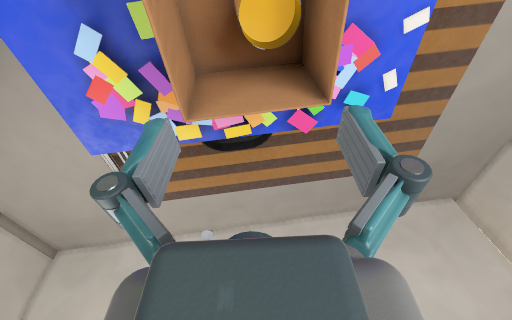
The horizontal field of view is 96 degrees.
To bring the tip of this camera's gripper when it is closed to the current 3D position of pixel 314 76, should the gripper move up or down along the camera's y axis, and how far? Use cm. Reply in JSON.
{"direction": "up", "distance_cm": 13.6}

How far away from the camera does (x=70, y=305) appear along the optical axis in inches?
73.50

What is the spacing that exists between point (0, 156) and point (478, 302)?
133.87 inches

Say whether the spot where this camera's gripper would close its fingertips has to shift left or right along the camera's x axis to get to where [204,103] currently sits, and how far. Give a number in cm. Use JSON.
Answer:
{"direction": "left", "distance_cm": 9.0}

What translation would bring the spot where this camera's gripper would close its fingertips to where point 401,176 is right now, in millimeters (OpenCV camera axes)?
(55, 25, -48)

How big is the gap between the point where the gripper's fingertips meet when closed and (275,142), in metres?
1.456

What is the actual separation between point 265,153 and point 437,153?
141.4cm

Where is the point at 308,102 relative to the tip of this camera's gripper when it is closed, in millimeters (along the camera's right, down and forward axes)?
(86, -76, 241)

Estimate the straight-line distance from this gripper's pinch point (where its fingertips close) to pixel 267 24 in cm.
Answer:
29.3

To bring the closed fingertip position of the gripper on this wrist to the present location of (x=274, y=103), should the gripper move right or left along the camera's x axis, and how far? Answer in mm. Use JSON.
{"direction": "right", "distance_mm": 30}

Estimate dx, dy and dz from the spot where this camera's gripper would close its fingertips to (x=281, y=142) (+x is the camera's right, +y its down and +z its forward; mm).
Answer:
(176, -103, 1452)

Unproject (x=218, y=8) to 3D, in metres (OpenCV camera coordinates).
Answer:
(-0.068, -0.273, 0.414)

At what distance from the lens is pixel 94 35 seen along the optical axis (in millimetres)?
405

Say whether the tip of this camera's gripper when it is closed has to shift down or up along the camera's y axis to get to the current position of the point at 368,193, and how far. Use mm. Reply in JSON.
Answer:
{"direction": "down", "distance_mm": 34}

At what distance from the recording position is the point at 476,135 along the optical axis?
1761 mm

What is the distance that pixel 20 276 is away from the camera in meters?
1.861

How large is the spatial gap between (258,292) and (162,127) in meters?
0.109

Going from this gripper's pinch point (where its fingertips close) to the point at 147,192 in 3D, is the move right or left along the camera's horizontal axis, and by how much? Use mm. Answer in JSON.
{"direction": "left", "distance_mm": 50}

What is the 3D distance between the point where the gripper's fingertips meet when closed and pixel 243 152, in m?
1.480

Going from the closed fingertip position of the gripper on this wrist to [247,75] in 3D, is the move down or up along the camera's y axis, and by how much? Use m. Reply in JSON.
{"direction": "up", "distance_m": 0.154}
